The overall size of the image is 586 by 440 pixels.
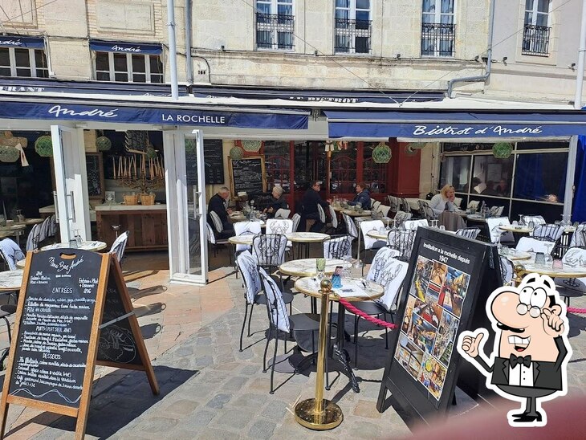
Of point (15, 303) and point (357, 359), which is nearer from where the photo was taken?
point (357, 359)

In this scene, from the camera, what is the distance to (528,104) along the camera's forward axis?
930 cm

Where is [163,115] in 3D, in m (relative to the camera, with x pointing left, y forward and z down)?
(1.86, 5.72, -1.50)

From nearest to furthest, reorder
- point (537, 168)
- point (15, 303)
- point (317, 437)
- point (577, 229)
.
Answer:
point (317, 437)
point (15, 303)
point (577, 229)
point (537, 168)

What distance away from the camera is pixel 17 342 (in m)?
2.99

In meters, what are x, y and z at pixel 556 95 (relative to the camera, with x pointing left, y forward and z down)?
(-8.54, 12.93, -4.02)

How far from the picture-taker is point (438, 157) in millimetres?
13398

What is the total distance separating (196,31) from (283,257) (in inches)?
306

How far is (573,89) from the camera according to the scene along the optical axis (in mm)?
13102

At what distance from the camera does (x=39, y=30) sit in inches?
409

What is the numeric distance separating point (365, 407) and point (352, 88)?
1019 centimetres

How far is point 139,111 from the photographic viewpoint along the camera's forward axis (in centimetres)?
566

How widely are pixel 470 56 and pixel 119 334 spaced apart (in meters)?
12.7

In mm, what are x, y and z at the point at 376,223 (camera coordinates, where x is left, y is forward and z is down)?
(-1622, 7719, 70)

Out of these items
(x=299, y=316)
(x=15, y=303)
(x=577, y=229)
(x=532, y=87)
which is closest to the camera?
(x=299, y=316)

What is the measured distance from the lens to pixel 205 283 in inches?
265

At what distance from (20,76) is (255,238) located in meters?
9.06

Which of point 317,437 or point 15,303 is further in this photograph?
point 15,303

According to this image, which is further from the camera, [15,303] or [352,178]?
[352,178]

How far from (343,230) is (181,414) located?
24.4 ft

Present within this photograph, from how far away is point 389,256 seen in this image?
15.0ft

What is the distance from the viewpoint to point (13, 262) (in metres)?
5.17

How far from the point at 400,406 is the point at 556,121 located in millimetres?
6305
